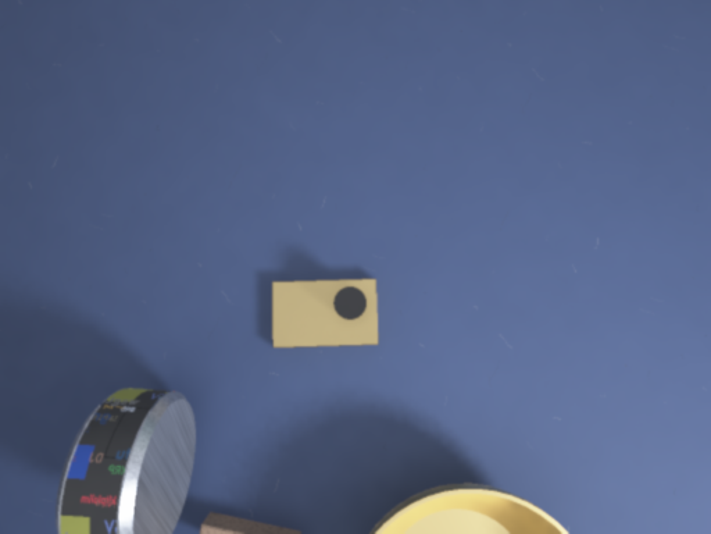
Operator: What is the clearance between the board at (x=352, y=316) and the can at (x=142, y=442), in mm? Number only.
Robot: 57
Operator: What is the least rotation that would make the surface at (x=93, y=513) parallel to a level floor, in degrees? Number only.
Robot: 3
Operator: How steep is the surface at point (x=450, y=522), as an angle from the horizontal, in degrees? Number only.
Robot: 0
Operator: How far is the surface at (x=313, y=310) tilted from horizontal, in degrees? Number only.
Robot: 0
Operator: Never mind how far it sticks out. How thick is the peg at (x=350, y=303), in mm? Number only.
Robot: 20
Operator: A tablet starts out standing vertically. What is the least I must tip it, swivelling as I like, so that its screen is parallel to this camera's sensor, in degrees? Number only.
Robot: 84
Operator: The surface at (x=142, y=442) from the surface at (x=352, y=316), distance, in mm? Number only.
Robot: 124
